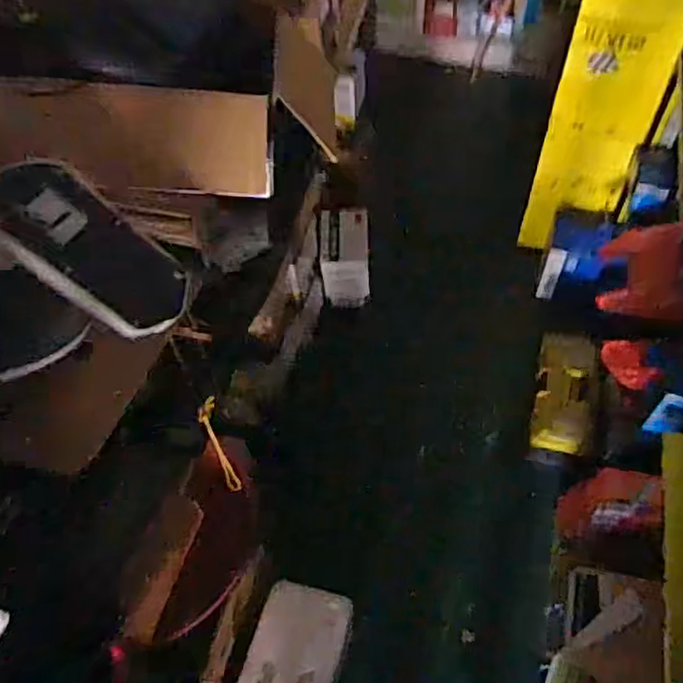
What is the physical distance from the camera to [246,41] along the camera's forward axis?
46.79 inches

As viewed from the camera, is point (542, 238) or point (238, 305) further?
point (542, 238)

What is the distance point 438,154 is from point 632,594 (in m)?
1.716

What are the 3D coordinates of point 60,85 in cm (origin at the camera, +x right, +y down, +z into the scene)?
(-35.9, -32.8, 92.2)

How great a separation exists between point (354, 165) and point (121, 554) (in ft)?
5.977

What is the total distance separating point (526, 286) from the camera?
2386 mm

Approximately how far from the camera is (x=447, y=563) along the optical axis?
212.0 cm

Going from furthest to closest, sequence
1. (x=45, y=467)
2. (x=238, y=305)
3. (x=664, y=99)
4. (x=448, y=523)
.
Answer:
(x=448, y=523) > (x=664, y=99) > (x=238, y=305) > (x=45, y=467)

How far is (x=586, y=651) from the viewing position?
1401 mm

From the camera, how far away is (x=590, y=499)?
1.623 meters

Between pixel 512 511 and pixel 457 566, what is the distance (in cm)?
25.6

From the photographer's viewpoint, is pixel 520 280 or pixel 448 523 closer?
pixel 448 523

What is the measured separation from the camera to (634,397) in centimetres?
161.1

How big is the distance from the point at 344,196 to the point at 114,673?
6.067 feet

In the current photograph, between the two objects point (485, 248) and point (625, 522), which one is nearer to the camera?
point (625, 522)

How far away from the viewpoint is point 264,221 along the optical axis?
3.638 ft

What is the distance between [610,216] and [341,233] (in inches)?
35.27

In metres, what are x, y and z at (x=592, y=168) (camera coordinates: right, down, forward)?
(0.804, -0.551, 2.111)

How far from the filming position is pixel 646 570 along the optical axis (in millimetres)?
1467

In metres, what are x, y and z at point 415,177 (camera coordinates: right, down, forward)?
(0.283, -0.614, 2.547)

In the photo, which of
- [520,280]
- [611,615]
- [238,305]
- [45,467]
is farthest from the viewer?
[520,280]

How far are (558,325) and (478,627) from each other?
106.2 centimetres

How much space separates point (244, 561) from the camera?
143.2 cm
